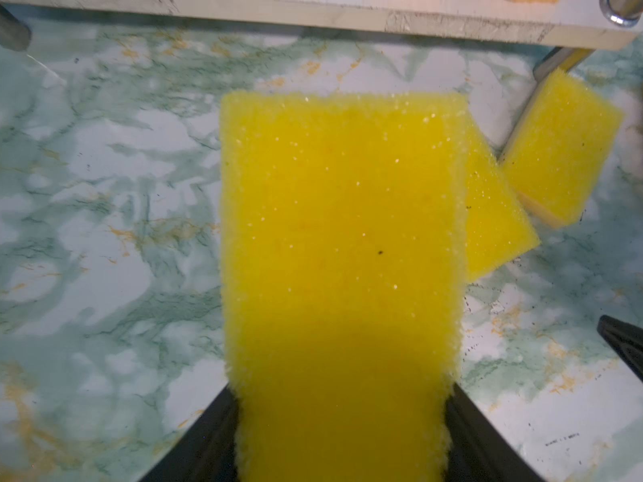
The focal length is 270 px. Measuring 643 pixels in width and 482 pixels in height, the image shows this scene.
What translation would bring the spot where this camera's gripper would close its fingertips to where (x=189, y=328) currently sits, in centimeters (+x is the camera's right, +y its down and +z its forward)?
(-9.7, 1.1, 10.2)

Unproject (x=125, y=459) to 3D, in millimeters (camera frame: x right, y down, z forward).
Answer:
(-122, 127, 188)

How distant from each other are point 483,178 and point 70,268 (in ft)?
0.996

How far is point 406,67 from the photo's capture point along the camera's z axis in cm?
23.2

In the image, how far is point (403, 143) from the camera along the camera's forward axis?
0.069m

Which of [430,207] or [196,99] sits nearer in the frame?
[430,207]

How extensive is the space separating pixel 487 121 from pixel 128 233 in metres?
0.304

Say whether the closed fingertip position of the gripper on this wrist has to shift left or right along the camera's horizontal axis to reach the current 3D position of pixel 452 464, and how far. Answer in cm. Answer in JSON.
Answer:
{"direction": "right", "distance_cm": 3.1}

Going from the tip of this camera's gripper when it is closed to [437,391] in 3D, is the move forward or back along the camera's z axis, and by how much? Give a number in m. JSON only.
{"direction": "back", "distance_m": 0.024}

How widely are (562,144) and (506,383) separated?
0.597 feet

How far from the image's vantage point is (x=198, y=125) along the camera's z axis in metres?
0.220

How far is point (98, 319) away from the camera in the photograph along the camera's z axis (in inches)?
7.84

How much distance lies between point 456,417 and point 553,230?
0.221 m

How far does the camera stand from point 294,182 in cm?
7.1

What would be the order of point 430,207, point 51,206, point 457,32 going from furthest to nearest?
1. point 51,206
2. point 457,32
3. point 430,207

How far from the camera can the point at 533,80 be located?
23.4cm

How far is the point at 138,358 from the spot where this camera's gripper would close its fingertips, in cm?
16.5

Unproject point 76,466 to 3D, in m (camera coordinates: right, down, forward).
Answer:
(-0.149, 0.128, 0.187)

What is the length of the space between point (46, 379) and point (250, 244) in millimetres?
215

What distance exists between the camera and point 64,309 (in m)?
0.200

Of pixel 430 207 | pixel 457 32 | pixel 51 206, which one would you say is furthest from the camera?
pixel 51 206

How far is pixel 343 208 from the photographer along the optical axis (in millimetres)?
70

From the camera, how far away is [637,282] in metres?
0.209

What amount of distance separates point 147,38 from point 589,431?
453mm

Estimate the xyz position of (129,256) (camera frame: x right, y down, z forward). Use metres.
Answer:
(-0.136, 0.010, 0.205)

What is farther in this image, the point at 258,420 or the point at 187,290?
the point at 187,290

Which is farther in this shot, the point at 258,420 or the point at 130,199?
the point at 130,199
